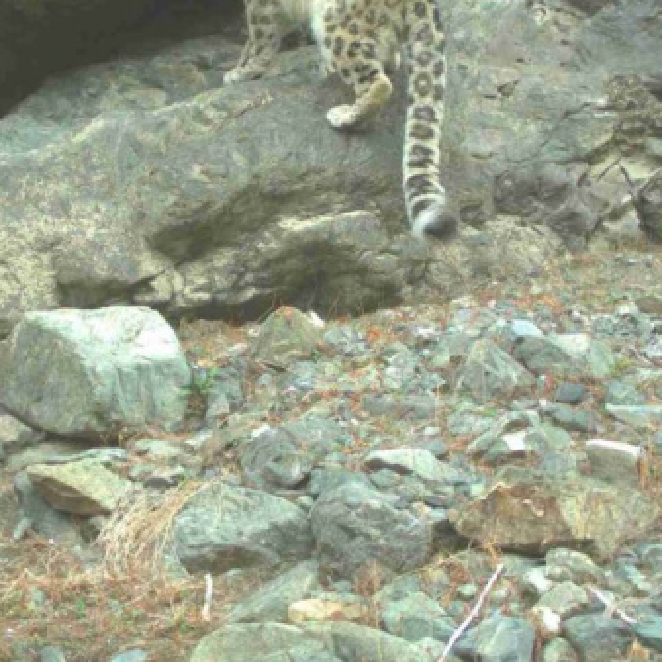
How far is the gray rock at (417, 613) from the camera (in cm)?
477.3
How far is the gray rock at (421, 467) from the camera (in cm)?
585.2
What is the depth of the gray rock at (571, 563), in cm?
507.8
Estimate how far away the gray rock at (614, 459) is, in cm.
581.6
